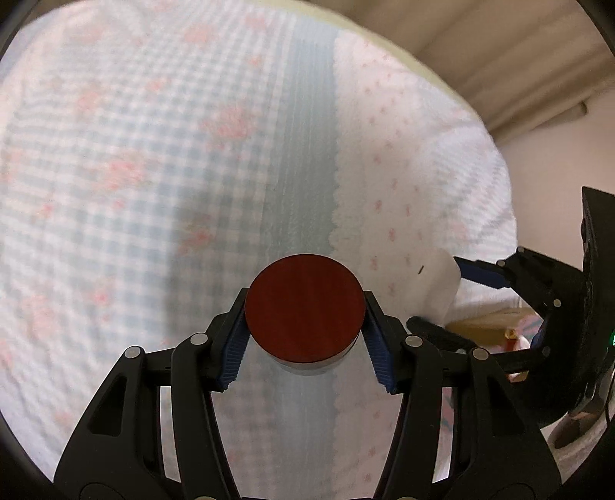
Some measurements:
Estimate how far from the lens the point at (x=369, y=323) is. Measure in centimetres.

9.2 centimetres

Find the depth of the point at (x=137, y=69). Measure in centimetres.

15.1 centimetres

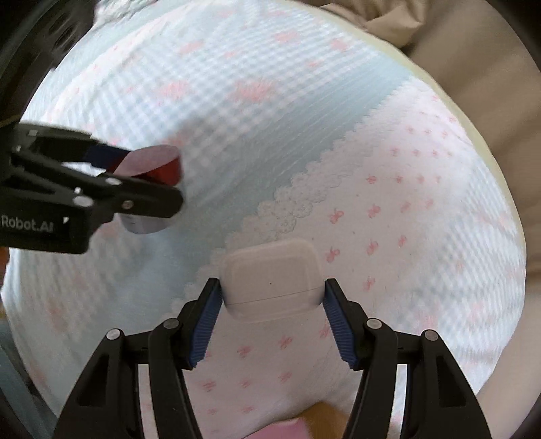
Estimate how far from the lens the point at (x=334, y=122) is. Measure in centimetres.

21.2 centimetres

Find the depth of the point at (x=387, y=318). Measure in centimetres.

17.7 centimetres

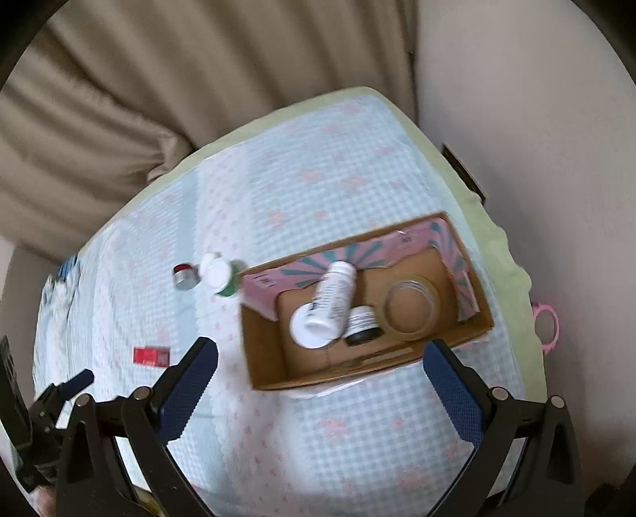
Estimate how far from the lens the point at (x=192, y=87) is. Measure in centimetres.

52.4 centimetres

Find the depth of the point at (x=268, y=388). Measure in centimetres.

27.8 centimetres

